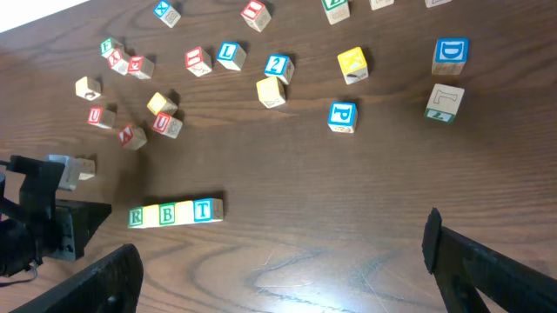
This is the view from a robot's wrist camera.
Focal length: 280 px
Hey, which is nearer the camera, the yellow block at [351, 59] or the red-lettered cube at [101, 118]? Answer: yellow block
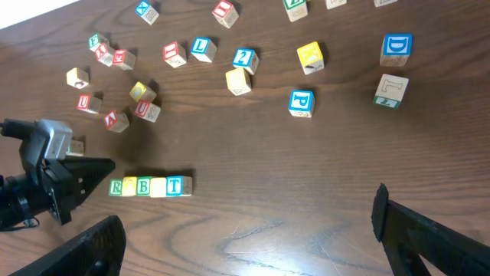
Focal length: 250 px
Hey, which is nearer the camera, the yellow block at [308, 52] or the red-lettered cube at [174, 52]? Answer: yellow block
